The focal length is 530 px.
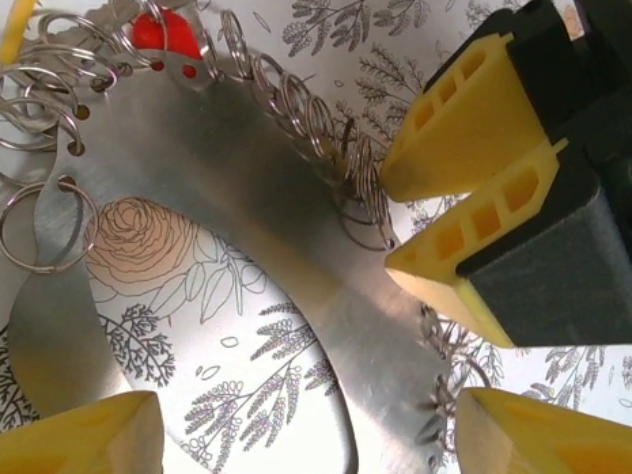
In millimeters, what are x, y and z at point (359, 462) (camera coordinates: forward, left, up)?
(177, -14, -74)

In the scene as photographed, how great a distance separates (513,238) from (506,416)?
0.177 ft

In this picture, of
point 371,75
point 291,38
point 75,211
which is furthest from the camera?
point 371,75

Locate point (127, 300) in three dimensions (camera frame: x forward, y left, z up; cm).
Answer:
(14.1, 5.1, -1.7)

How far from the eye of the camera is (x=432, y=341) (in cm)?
20.5

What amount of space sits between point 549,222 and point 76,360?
0.117 meters

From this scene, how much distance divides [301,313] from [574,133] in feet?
0.312

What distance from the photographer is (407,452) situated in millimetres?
190

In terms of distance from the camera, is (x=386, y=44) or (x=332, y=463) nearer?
(x=332, y=463)

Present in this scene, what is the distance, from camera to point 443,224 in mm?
146

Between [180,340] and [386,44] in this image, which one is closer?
[180,340]

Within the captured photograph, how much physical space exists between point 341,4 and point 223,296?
4.88 inches

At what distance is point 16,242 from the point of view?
0.127 m

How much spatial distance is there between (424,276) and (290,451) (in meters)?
0.069

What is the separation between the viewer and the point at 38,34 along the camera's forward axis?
0.137 metres

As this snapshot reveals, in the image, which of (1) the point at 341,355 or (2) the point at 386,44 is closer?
(1) the point at 341,355

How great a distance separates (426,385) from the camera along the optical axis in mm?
200

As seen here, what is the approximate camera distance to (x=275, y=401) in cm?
16.2

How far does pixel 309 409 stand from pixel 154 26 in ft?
0.419

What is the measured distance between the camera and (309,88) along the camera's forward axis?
7.42 inches

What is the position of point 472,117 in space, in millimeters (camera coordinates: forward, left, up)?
(170, -50, 39)

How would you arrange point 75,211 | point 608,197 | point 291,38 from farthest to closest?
point 291,38 → point 75,211 → point 608,197

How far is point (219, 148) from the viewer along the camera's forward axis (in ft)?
0.537
